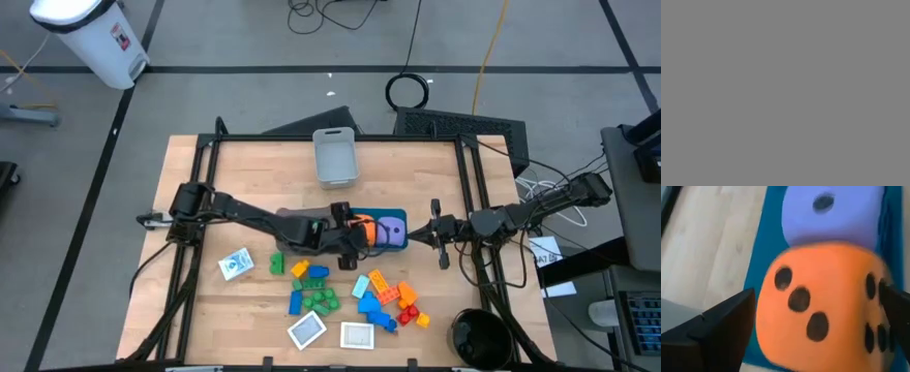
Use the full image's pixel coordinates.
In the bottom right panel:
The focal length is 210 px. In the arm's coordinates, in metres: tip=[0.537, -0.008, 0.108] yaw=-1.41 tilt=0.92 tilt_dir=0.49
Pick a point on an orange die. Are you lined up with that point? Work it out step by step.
Orange die: at (826, 303)
Spot straight below the gripper: (826, 302)
Error right in the picture ≈ 0.000 m
Error up in the picture ≈ -0.001 m
Picture right, in the arm's axes = (cos(yaw), sin(yaw)) = (cos(-1.41), sin(-1.41)) = (0.160, -0.987)
Picture up, in the arm's axes = (-sin(yaw), cos(yaw)) = (0.987, 0.160)
Move = error right × picture right + error up × picture up = 0.000 × (0.160, -0.987) + (-0.001) × (0.987, 0.160) = (-0.001, 0.000) m
Goal = tip + move = (0.537, -0.008) + (-0.001, 0.000) = (0.536, -0.008) m
Length of the move = √((-0.001)² + 0.000²) = 0.001 m
Lined up (within 0.02 m)? 0.001 < 0.02, so yes
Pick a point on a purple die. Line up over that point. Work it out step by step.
Purple die: at (830, 200)
Spot straight below the gripper: (826, 302)
Error right in the picture ≈ 0.009 m
Error up in the picture ≈ 0.075 m
Picture right, in the arm's axes = (cos(yaw), sin(yaw)) = (cos(-1.41), sin(-1.41)) = (0.160, -0.987)
Picture up, in the arm's axes = (-sin(yaw), cos(yaw)) = (0.987, 0.160)
Move = error right × picture right + error up × picture up = 0.009 × (0.160, -0.987) + 0.075 × (0.987, 0.160) = (0.075, 0.003) m
Goal = tip + move = (0.537, -0.008) + (0.075, 0.003) = (0.612, -0.005) m
Length of the move = √(0.075² + 0.003²) = 0.075 m
Already lined up (within 0.02 m)? 0.075 ≥ 0.02, so no
